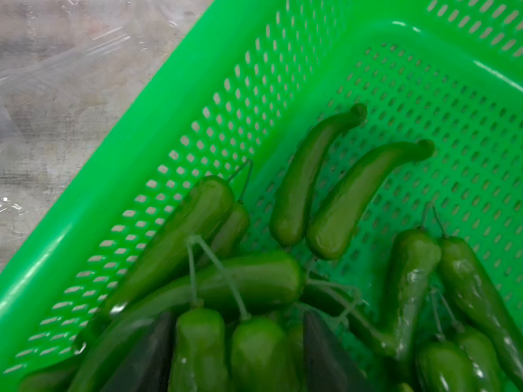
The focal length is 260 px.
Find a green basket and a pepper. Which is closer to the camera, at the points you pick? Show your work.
Green basket: at (475, 47), depth ≈ 17.3 cm
Pepper: at (289, 222), depth ≈ 14.7 cm
Depths: 14.7 < 17.3
Closer to the camera: pepper
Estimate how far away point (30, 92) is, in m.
0.225
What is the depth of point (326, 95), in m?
0.187
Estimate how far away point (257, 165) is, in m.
0.177
